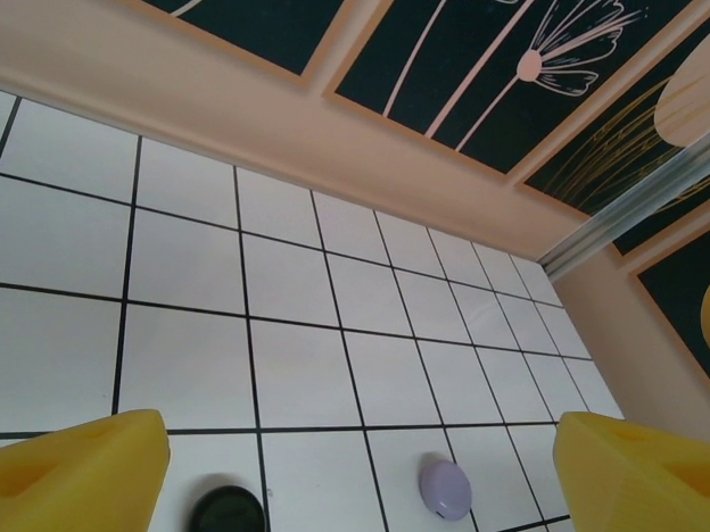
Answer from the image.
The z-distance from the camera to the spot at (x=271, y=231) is 478 millimetres.
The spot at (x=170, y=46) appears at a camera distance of 426 millimetres.
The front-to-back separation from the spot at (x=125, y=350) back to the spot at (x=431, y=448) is 106 millimetres.
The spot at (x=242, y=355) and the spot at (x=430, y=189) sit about 401 millimetres from each other.
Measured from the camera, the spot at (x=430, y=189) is 661 millimetres away.
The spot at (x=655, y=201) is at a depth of 753 millimetres.
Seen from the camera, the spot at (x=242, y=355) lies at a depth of 369 millimetres.
